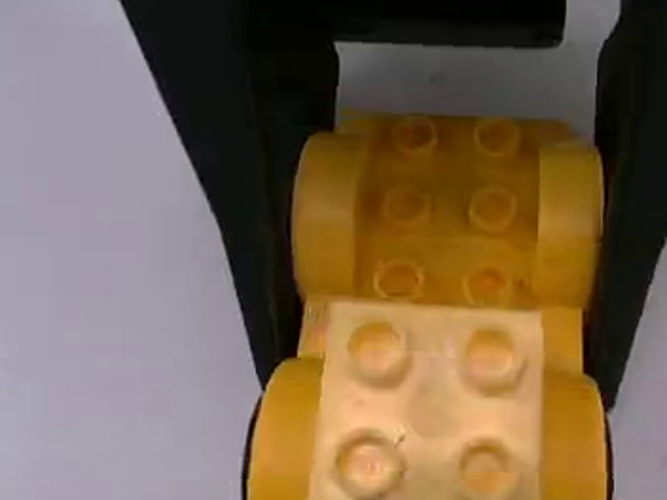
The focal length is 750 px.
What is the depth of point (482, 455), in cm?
10.3
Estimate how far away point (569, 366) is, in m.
0.12
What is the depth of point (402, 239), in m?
0.13
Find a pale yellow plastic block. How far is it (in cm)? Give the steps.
Pixel: (429, 415)
Opposite edges: (313, 463), (538, 473)
Apparent size = sqrt((538 - 313)**2 + (473 - 463)**2) = 225 px
True size ~ 3.1 cm
Distance from the camera = focal length * true size / apparent size = 750 * 3.1 / 225 = 10.3 cm
